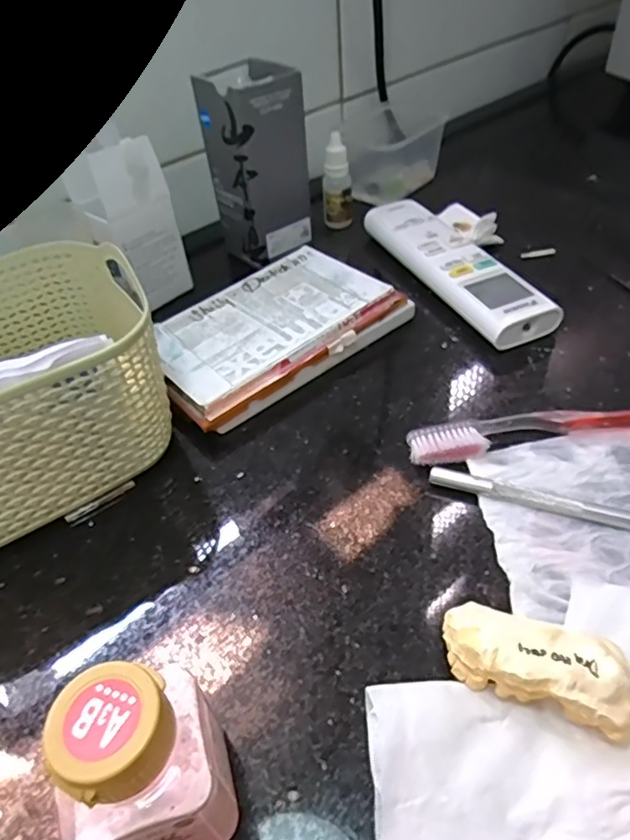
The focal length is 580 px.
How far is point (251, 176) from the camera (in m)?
0.409
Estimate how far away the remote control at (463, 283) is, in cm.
39.5
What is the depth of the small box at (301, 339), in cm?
36.0
